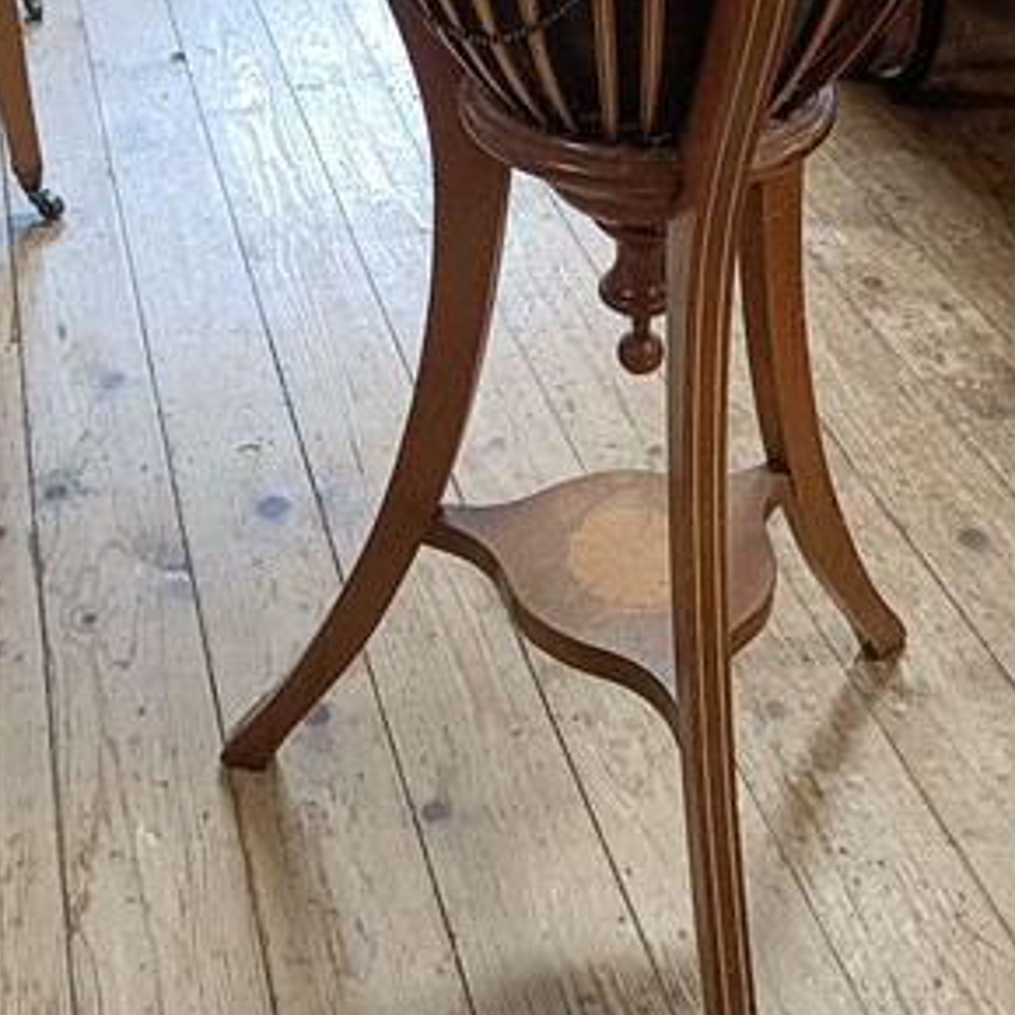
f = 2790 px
The tripod leg @ 421,432 measures 0.04 metres across.
The tripod leg @ 421,432 sits 2.28 metres from the camera.
